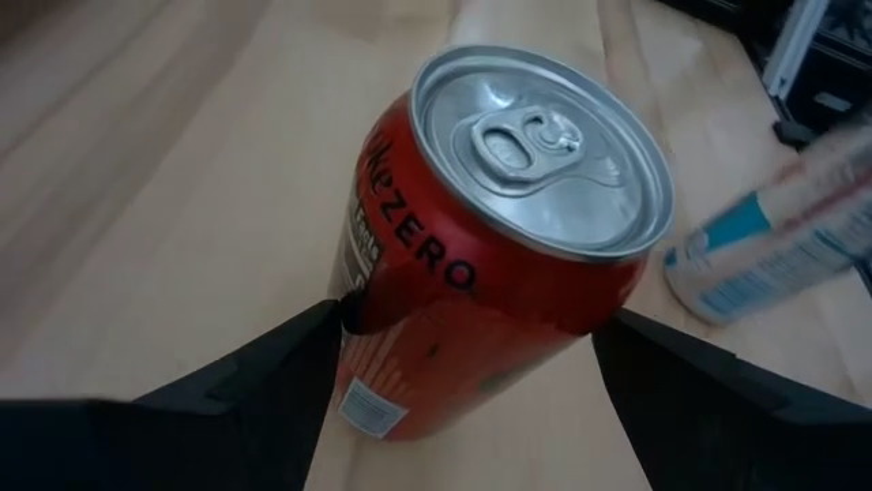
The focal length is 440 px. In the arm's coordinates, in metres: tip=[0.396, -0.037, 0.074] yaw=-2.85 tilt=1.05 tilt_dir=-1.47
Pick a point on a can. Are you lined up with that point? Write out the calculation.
Can: pixel (510, 206)
Going straight down, the gripper lands at: (479, 327)
Error right in the picture ≈ -0.012 m, after correcting for the viewing angle (in raw pixels, the point is right of the landing spot)
Error up in the picture ≈ -0.001 m
Picture right, in the arm's axes = (cos(yaw), sin(yaw)) = (cos(-2.85), sin(-2.85)) = (-0.958, -0.287)
Picture up, in the arm's axes = (-sin(yaw), cos(yaw)) = (0.287, -0.958)
Move = error right · picture right + error up · picture up = -0.012 · (-0.958, -0.287) + (-0.001) · (0.287, -0.958) = (0.011, 0.004) m
Goal = tip + move = (0.396, -0.037) + (0.011, 0.004) = (0.407, -0.033) m
Length of the move = √(0.011² + 0.004²) = 0.012 m
Lined up (within 0.02 m)? 0.012 < 0.02, so yes
